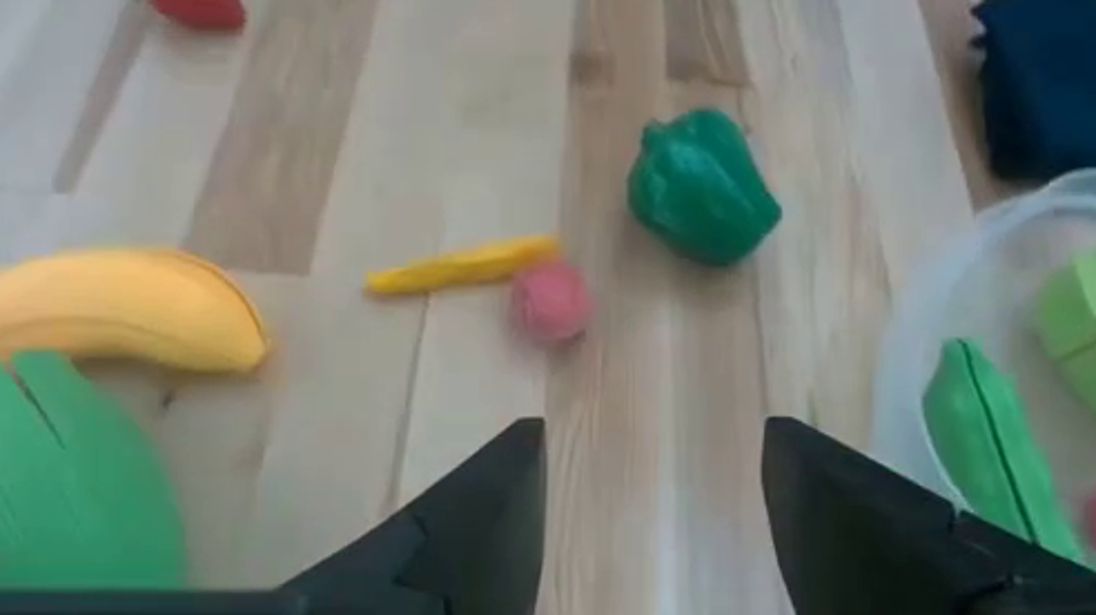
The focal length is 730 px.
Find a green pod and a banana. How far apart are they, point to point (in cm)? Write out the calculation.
Green pod: at (54, 493), depth ≈ 17.6 cm
Banana: at (92, 304), depth ≈ 21.1 cm
Gap in the image plane ≈ 5.0 cm
Depth gap = 21.1 - 17.6 = 3.5 cm
Straight-line distance = √(gap in the image plane² + depth gap²) = √(5.0² + 3.5²) = 6.1 cm
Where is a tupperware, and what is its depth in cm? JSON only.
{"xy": [1079, 201], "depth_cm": 25.5}
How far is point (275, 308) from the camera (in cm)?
24.9
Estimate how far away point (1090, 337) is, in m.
0.25
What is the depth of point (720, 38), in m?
0.34
